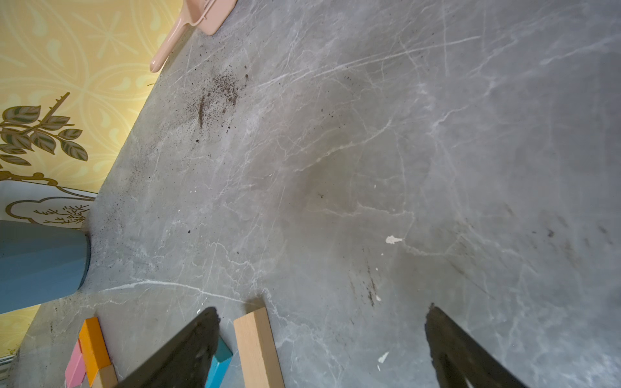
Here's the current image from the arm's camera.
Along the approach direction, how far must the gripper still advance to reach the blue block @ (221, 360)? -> Looks like 4.6 centimeters.
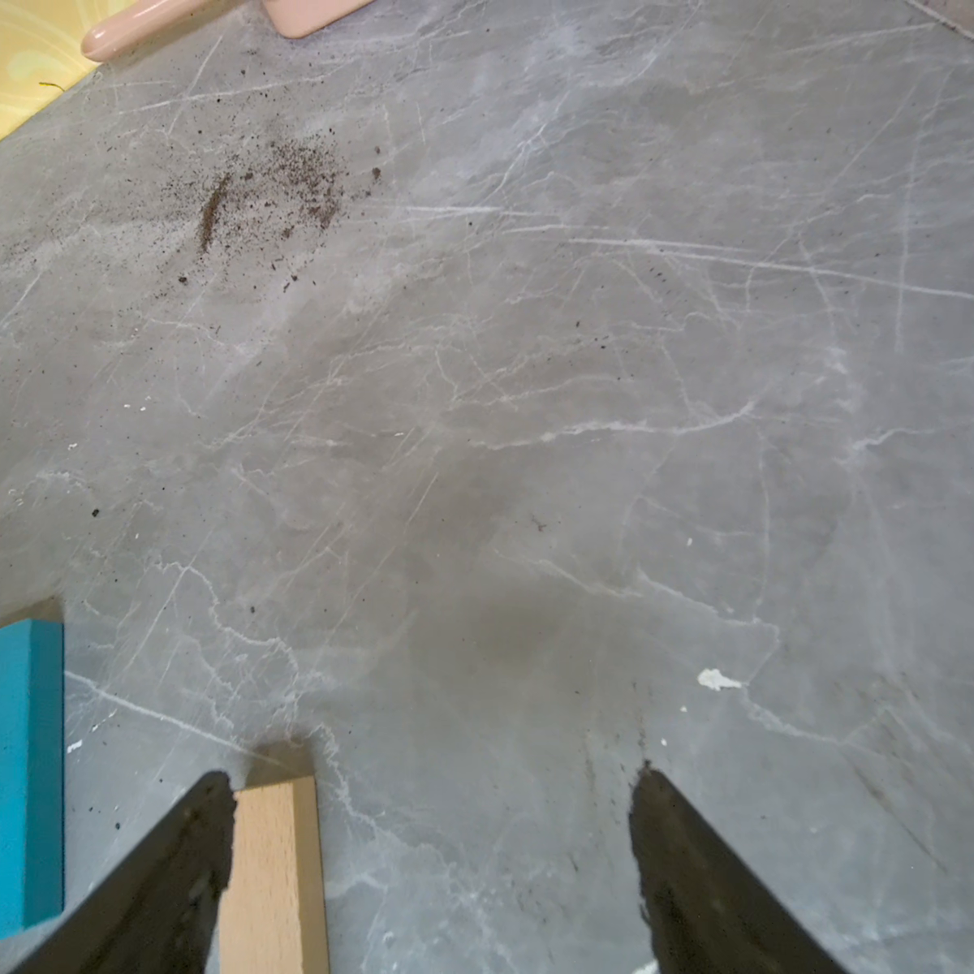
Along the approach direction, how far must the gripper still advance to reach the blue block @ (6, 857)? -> Looks like 4.3 centimeters.
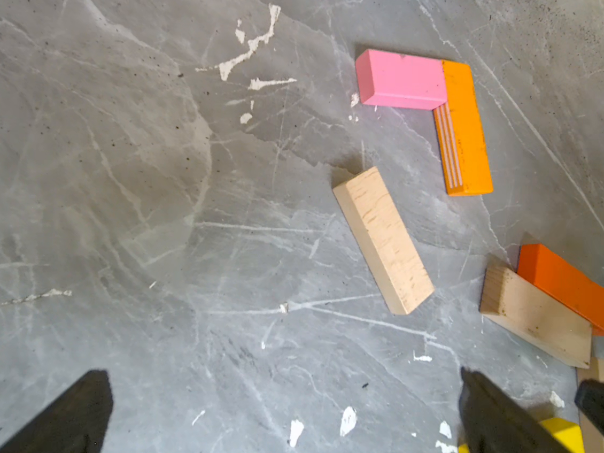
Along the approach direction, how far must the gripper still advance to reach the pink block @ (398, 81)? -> Looks like 16.4 centimeters.
